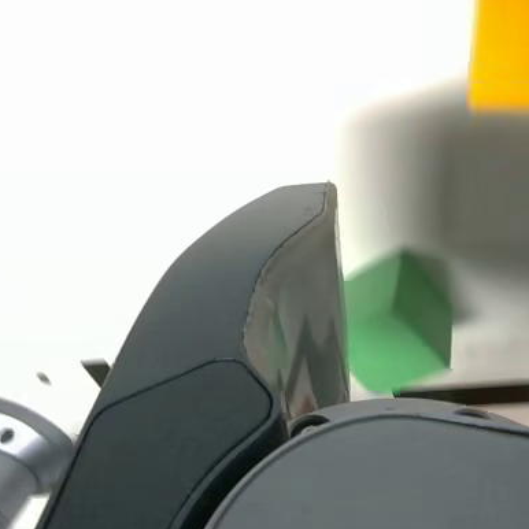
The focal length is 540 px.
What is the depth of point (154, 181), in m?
0.244
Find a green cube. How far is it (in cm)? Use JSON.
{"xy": [399, 315], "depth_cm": 20.7}
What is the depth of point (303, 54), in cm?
19.7
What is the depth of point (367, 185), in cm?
22.3
